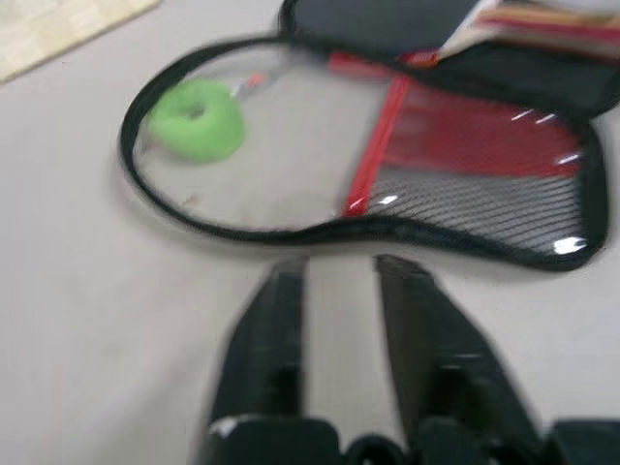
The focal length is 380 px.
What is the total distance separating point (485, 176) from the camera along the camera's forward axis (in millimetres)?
197

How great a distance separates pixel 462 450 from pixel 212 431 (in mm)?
36

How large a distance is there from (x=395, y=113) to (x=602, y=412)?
0.559 feet

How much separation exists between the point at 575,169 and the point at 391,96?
107 mm

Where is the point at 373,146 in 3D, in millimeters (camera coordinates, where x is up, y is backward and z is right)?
(48, -209, 34)

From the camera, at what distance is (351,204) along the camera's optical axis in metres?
0.185

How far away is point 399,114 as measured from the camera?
8.84 inches

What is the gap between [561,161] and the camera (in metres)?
0.199

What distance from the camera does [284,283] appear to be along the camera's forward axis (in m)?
0.080

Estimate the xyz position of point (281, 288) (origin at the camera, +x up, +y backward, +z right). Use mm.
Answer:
(-11, -79, -6)

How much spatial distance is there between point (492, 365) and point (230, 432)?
0.152 ft

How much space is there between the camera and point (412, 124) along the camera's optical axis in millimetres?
221

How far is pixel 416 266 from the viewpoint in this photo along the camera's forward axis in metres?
0.093

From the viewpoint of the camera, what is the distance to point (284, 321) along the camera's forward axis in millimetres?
70

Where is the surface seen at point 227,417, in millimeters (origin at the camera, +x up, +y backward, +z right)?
(-29, -61, -13)

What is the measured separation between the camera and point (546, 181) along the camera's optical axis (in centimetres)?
19.3

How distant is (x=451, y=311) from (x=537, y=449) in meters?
0.027
